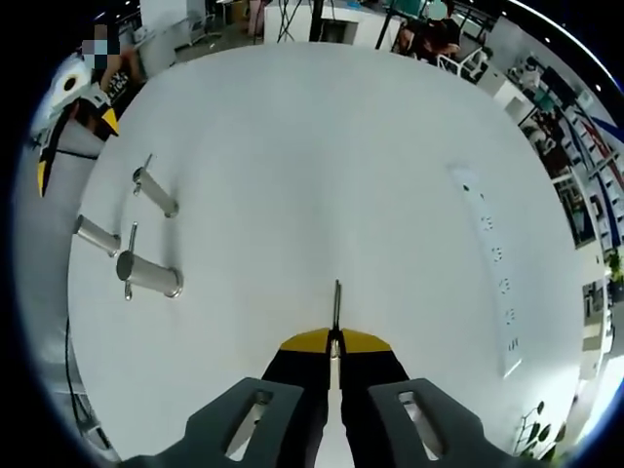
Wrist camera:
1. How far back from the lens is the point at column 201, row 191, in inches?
approx. 6.9 inches
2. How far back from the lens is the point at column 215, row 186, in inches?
approx. 7.0 inches
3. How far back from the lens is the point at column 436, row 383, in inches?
approx. 5.5 inches
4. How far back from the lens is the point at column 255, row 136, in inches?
approx. 8.1 inches
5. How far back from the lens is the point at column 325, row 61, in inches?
approx. 11.8 inches
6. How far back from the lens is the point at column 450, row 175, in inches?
approx. 9.0 inches
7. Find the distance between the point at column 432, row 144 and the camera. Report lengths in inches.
approx. 9.6 inches
